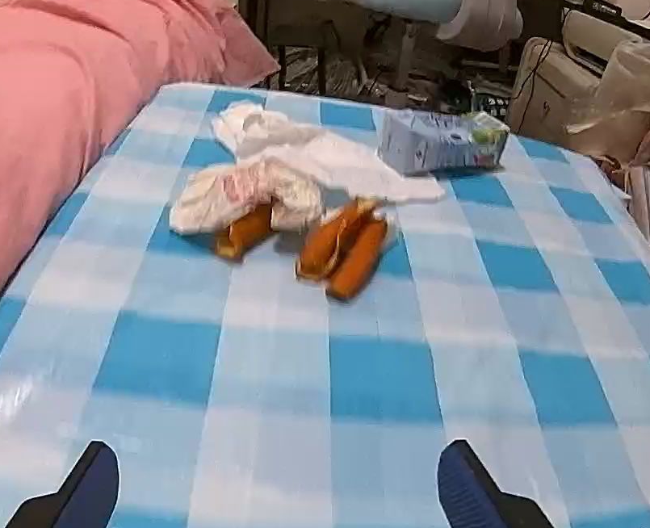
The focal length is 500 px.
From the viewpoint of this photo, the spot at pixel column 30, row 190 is 0.283 m away.
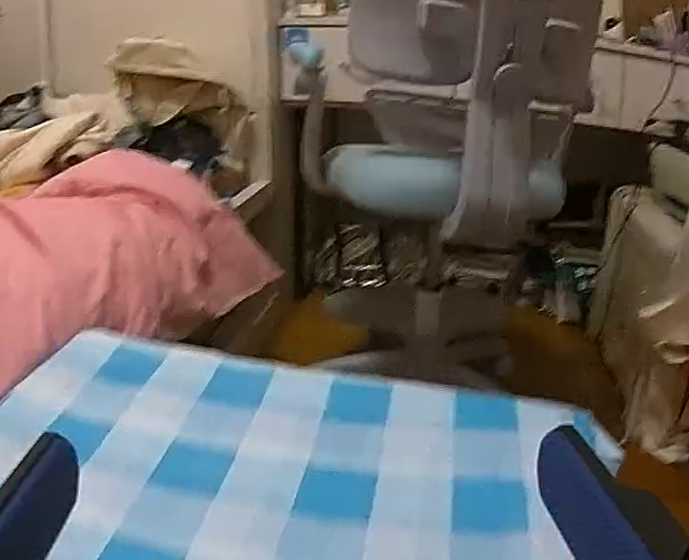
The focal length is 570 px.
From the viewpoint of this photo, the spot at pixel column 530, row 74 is 0.647 m away.
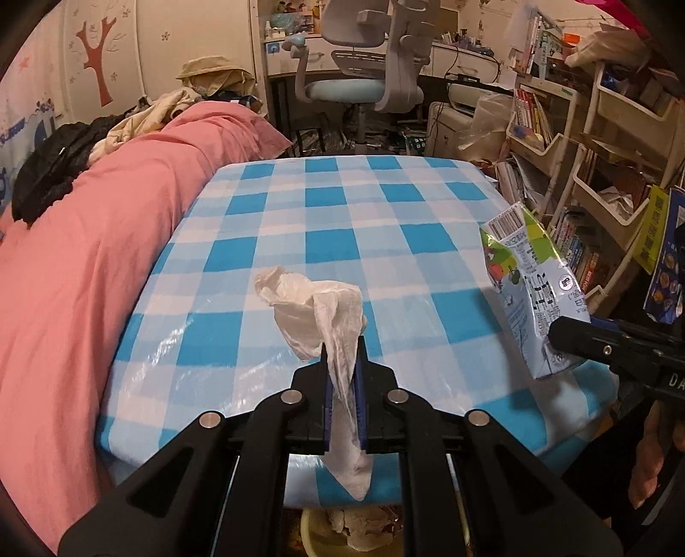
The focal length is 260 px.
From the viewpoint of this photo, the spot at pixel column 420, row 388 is 0.170 m away.
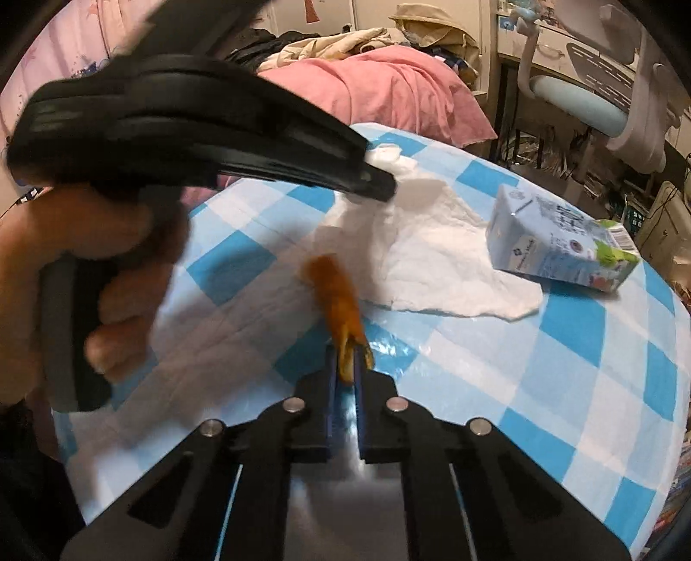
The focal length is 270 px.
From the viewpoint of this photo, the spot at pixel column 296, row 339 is 0.145 m away.
